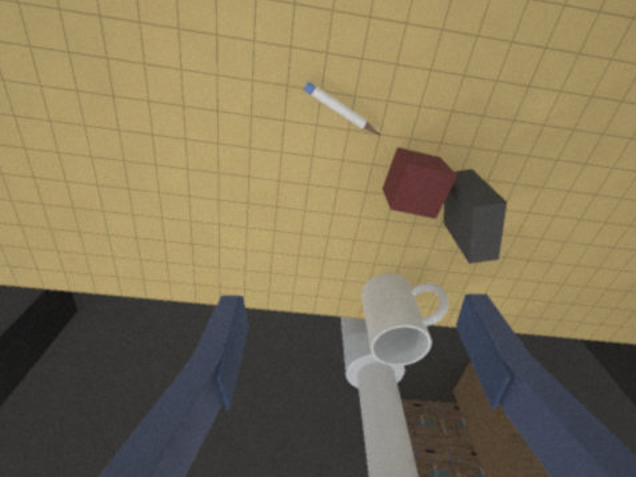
> Which one's nearer, point (123, 429) or the pencil at pixel (339, 107)?
pencil at pixel (339, 107)
> camera distance: the cube at pixel (418, 183) less than the mug at pixel (399, 311)?
Yes.
> I'd like the distance from the camera to the box at pixel (475, 217). I need it in inches.
12.0
> need distance point (462, 465) to the mug at pixel (399, 311)
I need it in inches.
74.9
